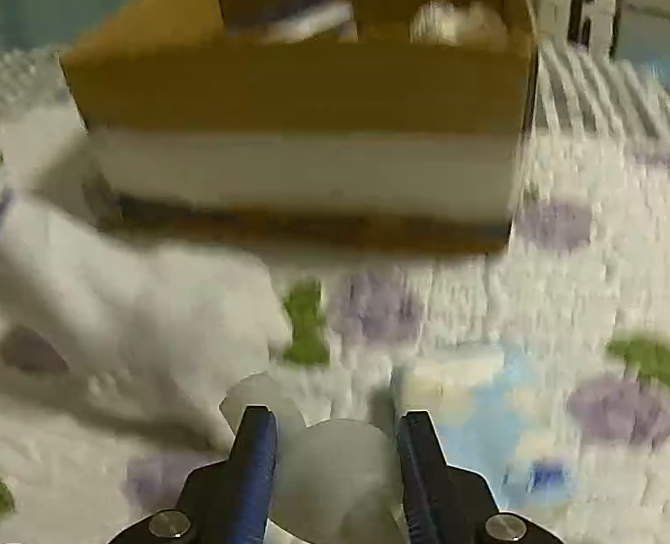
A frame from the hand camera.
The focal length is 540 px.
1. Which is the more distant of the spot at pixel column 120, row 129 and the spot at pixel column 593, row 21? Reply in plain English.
Seen from the camera, of the spot at pixel column 120, row 129 and the spot at pixel column 593, row 21 the further one is the spot at pixel column 593, row 21.
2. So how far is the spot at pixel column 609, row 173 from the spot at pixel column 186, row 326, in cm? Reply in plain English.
distance from the spot at pixel column 609, row 173 to the spot at pixel column 186, row 326 is roughly 26.4 cm
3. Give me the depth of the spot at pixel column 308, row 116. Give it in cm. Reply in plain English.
Looking through the camera, the spot at pixel column 308, row 116 is about 21.6 cm away.
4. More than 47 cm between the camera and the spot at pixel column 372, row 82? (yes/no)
No
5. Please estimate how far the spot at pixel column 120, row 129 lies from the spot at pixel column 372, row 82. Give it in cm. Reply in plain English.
Measured in 3D, the distance from the spot at pixel column 120, row 129 to the spot at pixel column 372, row 82 is 12.5 cm.
